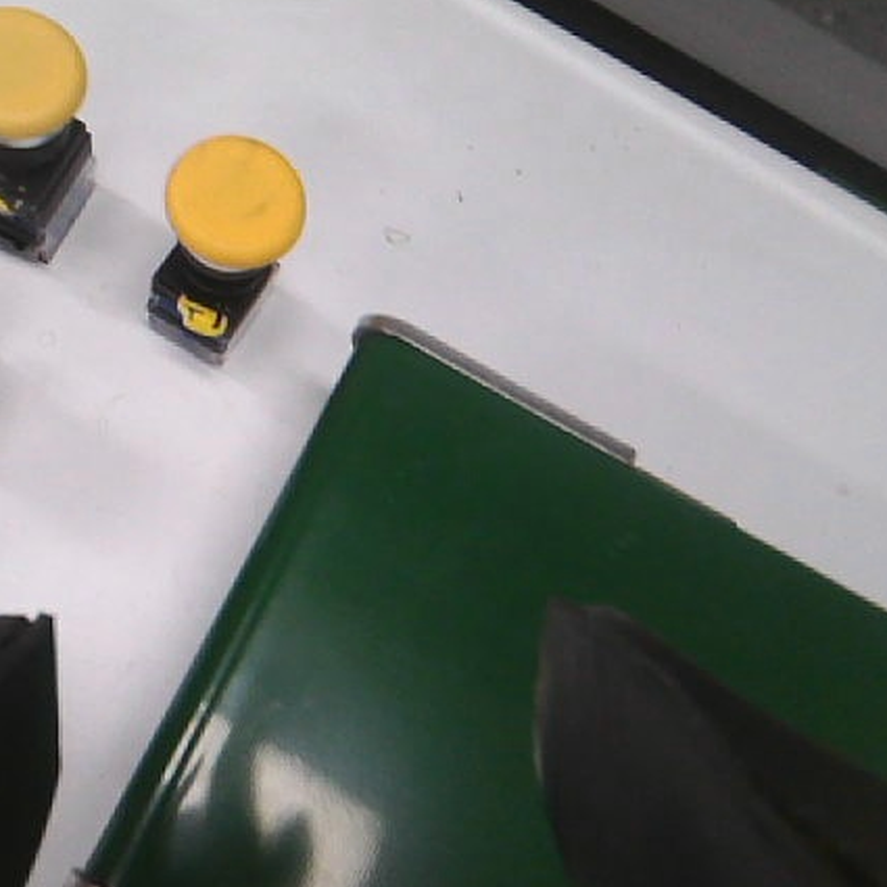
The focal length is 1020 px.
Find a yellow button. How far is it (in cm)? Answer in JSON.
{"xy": [234, 188], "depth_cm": 27.3}
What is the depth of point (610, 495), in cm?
27.2
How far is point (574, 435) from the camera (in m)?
0.275
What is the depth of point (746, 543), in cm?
27.5
